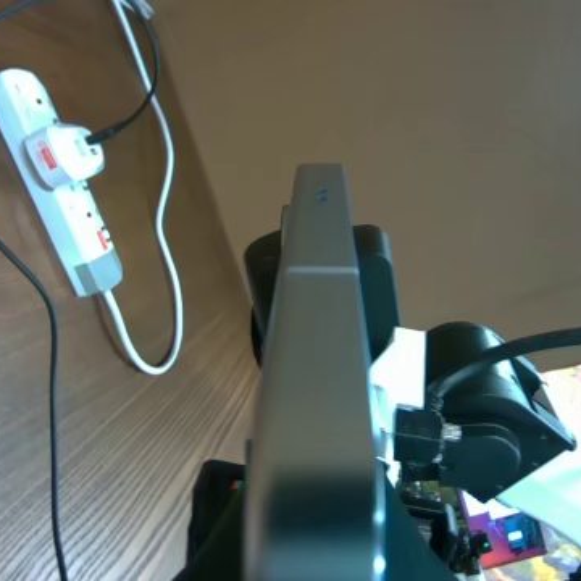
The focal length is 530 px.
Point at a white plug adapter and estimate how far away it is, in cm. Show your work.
Position in the image: (65, 158)
Opposite edges: (36, 167), (87, 142)
Apparent size = sqrt((87 - 36)^2 + (167 - 142)^2) = 57 px
True size: about 4.6 cm
Distance = focal length * true size / apparent size = 530 * 4.6 / 57 = 42.8 cm
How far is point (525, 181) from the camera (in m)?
0.802
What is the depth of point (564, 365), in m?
0.866
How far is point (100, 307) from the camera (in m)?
0.509
